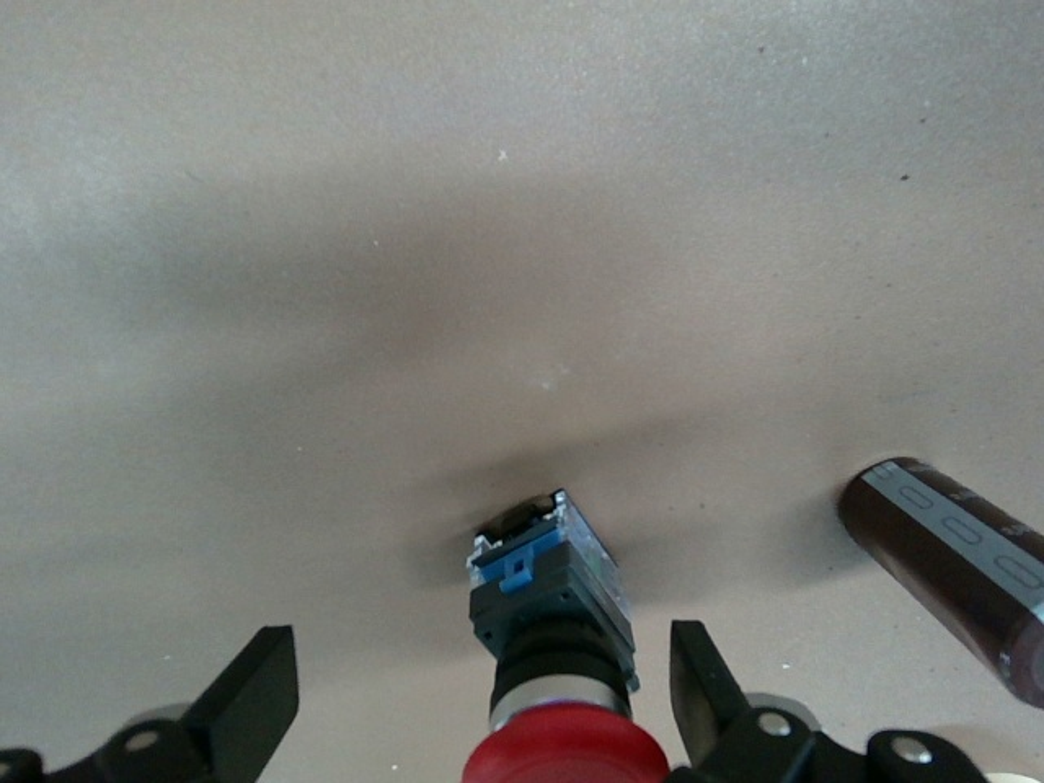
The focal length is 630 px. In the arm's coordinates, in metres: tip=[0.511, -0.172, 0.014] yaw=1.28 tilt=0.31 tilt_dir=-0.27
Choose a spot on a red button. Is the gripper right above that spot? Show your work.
Red button: at (555, 628)
Going straight down, the gripper lands at: (490, 580)
Offset right in the picture ~ 0.017 m
Offset up in the picture ~ 0.021 m (as if seen from straight overhead; perspective puts the point's pixel below the landing spot)
Picture right, in the arm's axes = (cos(yaw), sin(yaw)) = (cos(1.28), sin(1.28)) = (0.287, 0.958)
Picture up, in the arm's axes = (-sin(yaw), cos(yaw)) = (-0.958, 0.287)
Move = offset right * picture right + offset up * picture up = 0.017 * (0.287, 0.958) + 0.021 * (-0.958, 0.287) = (-0.015, 0.022) m
New position = tip + move = (0.511, -0.172) + (-0.015, 0.022) = (0.496, -0.150) m
Distance to move = sqrt((-0.015)**2 + 0.022**2) = 0.027 m
Lined up (within 0.02 m)? 0.027 >= 0.02, so no
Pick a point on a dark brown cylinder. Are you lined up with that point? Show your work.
Dark brown cylinder: at (956, 552)
Going straight down, the gripper lands at: (490, 580)
Offset right in the picture ~ 0.106 m
Offset up in the picture ~ 0.033 m
Picture right, in the arm's axes = (cos(yaw), sin(yaw)) = (cos(1.28), sin(1.28)) = (0.287, 0.958)
Picture up, in the arm's axes = (-sin(yaw), cos(yaw)) = (-0.958, 0.287)
Move = offset right * picture right + offset up * picture up = 0.106 * (0.287, 0.958) + 0.033 * (-0.958, 0.287) = (-0.001, 0.111) m
New position = tip + move = (0.511, -0.172) + (-0.001, 0.111) = (0.510, -0.061) m
Distance to move = sqrt((-0.001)**2 + 0.111**2) = 0.111 m
Lined up (within 0.02 m)? 0.111 >= 0.02, so no
